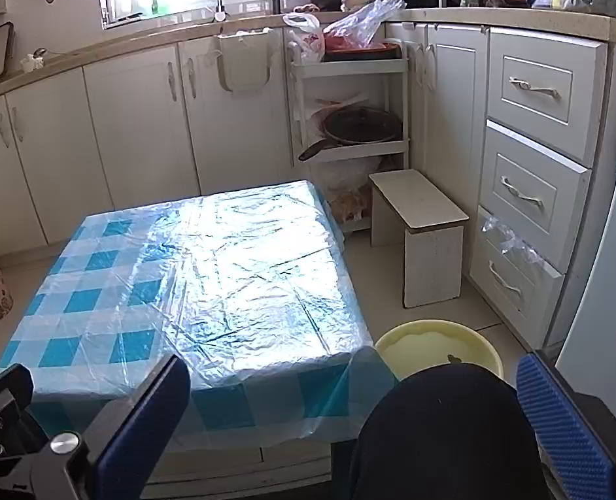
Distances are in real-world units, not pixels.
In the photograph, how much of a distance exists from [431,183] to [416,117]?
0.23 meters

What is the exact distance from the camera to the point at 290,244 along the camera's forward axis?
1.994ft

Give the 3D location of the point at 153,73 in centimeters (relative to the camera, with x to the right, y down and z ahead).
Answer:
(-55.5, -60.8, 123.8)

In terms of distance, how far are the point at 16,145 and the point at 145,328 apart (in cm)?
132.2

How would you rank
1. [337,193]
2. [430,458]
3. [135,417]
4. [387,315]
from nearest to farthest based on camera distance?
1. [135,417]
2. [430,458]
3. [387,315]
4. [337,193]

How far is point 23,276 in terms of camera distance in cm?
140.5

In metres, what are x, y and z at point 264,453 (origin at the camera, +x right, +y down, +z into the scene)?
(-0.098, 0.418, 0.751)

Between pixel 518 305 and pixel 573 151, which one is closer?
pixel 573 151

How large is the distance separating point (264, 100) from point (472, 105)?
75.8 cm

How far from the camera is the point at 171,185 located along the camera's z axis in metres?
1.46

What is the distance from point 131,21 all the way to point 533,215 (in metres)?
1.87

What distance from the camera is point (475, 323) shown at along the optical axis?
1.00 meters

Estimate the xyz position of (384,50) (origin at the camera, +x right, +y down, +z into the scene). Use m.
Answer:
(0.221, -0.614, 1.113)

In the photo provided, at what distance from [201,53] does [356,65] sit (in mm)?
542

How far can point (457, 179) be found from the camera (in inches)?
40.42

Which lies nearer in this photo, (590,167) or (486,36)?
(590,167)

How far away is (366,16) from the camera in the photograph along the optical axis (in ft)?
3.66

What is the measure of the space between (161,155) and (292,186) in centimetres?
82.1

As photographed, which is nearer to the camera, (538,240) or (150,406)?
(150,406)

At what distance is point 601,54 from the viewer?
44.2 cm

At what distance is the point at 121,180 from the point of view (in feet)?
4.64

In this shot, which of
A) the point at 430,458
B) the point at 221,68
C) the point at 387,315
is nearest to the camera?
the point at 430,458

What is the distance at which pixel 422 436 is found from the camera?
21.7 centimetres
